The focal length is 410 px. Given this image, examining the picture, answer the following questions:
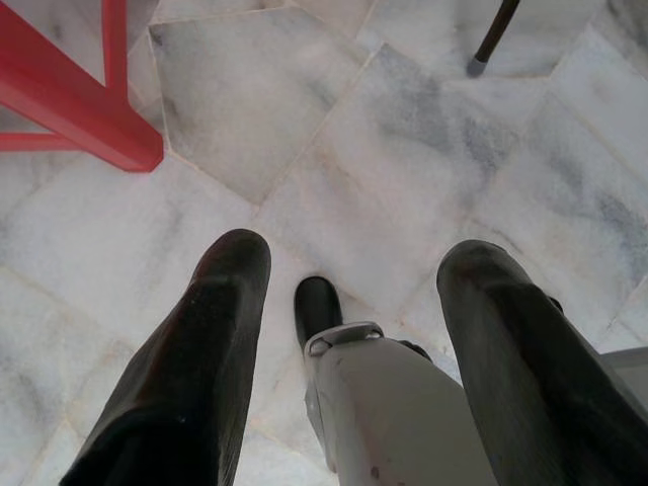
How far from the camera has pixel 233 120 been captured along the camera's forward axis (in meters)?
0.65

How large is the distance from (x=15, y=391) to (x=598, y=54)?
1067 mm

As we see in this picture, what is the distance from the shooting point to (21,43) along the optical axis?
0.39 m

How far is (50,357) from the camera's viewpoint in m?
0.63

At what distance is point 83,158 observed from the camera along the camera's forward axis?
2.106 feet

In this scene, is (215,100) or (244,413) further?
(215,100)

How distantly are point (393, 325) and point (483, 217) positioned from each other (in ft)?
0.73

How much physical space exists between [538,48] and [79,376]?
2.930 feet

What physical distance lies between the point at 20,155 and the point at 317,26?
512mm

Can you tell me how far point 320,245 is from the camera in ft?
2.11

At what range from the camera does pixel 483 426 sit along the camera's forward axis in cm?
8.1

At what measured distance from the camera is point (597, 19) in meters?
0.67

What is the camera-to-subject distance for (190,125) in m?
0.65

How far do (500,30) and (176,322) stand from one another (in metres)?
0.66

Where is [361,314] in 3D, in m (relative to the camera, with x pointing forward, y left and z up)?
(0.640, -0.054, -0.110)

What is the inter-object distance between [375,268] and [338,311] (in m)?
0.09

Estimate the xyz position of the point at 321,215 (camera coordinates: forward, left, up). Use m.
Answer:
(0.645, 0.009, 0.044)

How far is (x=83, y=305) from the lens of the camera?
2.075ft

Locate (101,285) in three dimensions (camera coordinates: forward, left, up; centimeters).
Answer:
(63.4, 34.9, -6.4)

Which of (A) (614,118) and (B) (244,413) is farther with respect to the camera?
(A) (614,118)
